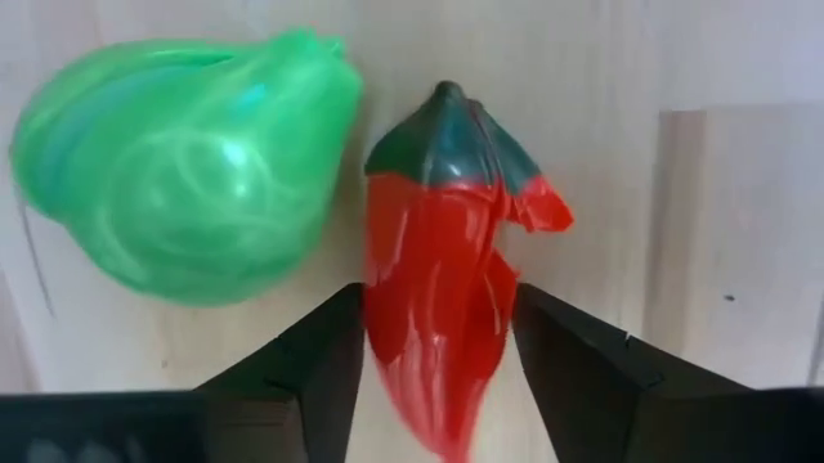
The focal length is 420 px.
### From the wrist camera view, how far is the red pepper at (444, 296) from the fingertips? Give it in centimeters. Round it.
It measures 2 cm.

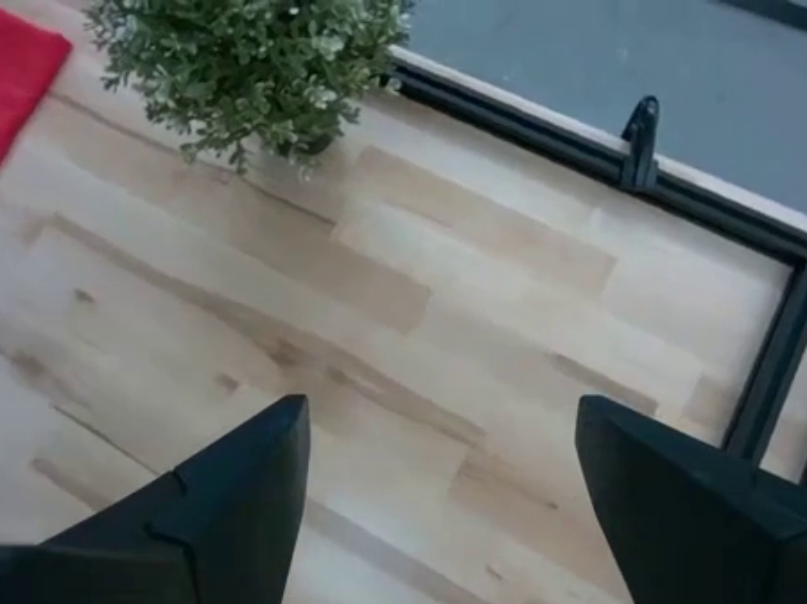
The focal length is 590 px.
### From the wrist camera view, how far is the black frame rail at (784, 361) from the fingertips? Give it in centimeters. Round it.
It measures 39 cm.

